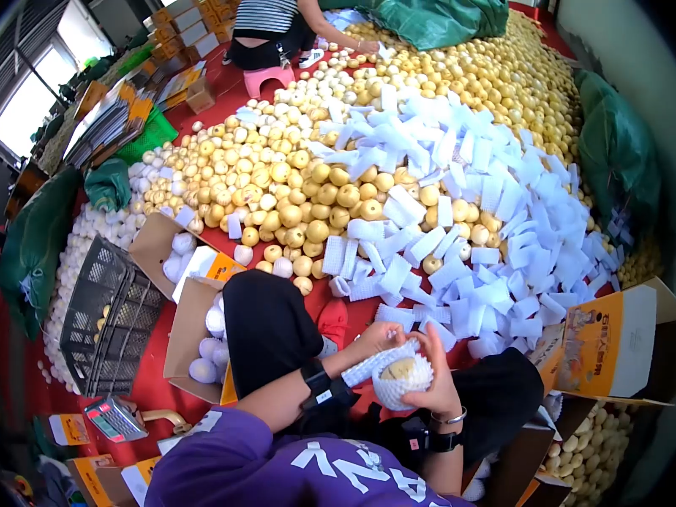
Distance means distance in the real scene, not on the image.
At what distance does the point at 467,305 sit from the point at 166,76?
2861mm

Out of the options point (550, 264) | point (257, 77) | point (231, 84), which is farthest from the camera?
point (231, 84)

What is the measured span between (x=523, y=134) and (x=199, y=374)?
1.449 metres

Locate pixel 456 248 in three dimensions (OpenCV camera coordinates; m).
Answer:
(0.369, -0.015, 0.749)

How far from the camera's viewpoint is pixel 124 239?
0.979m

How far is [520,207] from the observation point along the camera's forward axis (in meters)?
0.667

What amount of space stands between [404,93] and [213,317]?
1.018 meters

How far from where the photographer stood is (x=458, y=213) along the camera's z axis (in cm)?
74.7

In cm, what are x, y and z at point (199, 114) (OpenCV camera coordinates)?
(-91.2, -93.0, 136.3)

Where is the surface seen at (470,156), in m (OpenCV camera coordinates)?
(0.435, -0.317, 0.729)

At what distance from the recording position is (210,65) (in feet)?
5.077

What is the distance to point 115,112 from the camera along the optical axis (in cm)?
79.7

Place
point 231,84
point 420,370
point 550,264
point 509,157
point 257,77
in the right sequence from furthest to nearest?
point 231,84 → point 257,77 → point 509,157 → point 550,264 → point 420,370

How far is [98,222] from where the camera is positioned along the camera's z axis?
1.024 metres

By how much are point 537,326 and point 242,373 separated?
2.793ft

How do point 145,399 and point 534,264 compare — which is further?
point 145,399

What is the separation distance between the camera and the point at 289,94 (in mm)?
1098

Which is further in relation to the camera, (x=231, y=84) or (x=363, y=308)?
(x=231, y=84)

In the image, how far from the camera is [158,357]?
80.9 cm

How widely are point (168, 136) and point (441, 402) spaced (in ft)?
5.890

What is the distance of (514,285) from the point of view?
67.1 cm

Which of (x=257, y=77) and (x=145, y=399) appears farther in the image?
(x=257, y=77)

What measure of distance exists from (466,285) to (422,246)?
7.37 inches
